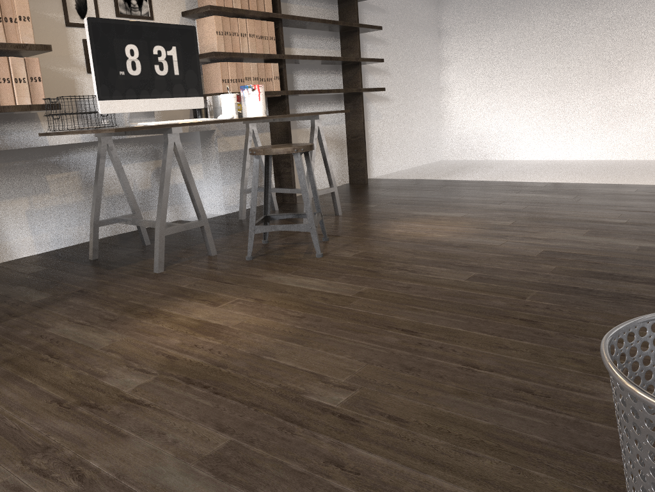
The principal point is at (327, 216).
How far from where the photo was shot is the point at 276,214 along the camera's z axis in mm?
2949

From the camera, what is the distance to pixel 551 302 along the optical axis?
6.15ft

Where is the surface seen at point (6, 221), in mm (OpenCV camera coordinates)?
(-1707, 30, 3015)

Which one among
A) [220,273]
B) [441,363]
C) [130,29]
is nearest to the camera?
[441,363]

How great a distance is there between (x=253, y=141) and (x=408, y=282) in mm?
1975

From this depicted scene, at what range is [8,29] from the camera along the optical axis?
257 cm

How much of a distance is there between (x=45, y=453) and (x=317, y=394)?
608 mm

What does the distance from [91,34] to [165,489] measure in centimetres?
224

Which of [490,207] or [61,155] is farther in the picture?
[490,207]

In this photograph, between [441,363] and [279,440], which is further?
[441,363]

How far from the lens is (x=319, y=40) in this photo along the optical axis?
185 inches

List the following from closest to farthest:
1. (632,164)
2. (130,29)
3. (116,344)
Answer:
(116,344) → (130,29) → (632,164)

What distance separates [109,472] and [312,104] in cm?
383

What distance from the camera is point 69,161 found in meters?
3.26

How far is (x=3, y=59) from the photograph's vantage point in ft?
8.39

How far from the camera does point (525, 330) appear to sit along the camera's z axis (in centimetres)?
166

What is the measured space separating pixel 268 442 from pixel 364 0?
184 inches

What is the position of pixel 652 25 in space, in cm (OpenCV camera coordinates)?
(290, -171, 507)

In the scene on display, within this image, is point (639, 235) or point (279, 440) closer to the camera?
point (279, 440)

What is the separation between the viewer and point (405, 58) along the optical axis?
19.0 ft

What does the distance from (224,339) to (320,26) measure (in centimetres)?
331

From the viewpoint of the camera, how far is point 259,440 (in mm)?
1211

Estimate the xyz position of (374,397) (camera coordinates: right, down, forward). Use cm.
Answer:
(11, 43, 135)
